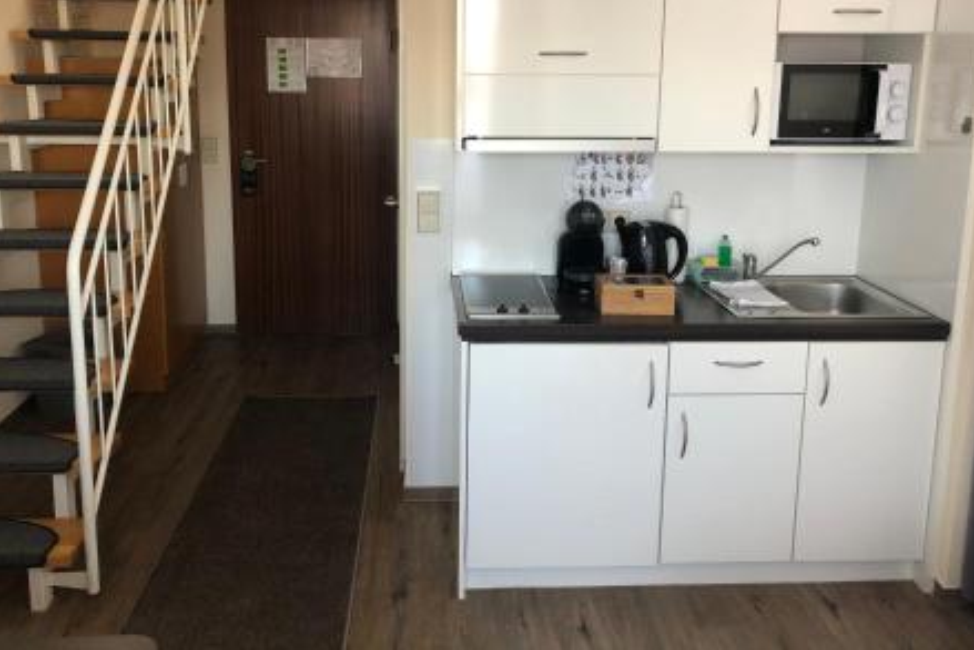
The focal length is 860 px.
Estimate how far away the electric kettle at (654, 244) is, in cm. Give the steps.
Opposite edges: (620, 246), (688, 246)
Real size ~ 23.5 cm
Apparent size = 688 - 620 = 68 px
Distance from the camera = focal length * real size / apparent size = 860 * 23.5 / 68 = 297.2 cm
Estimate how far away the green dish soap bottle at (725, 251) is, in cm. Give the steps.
Opposite edges: (725, 234), (724, 269)
Real size ~ 12.3 cm
Apparent size = sqrt((725 - 724)**2 + (269 - 234)**2) = 35 px
Distance from the camera = focal length * real size / apparent size = 860 * 12.3 / 35 = 302.2 cm
